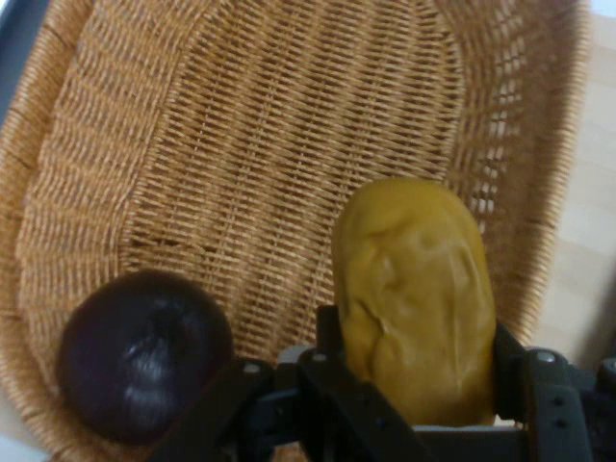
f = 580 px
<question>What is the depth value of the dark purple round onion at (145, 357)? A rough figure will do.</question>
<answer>roughly 25 cm</answer>
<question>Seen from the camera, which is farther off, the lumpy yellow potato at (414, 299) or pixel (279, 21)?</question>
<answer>pixel (279, 21)</answer>
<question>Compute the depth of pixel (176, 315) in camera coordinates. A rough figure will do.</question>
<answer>roughly 26 cm</answer>
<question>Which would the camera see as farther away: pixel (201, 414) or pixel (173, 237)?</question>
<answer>pixel (173, 237)</answer>
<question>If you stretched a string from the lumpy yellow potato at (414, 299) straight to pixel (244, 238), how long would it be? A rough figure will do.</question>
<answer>roughly 19 cm</answer>
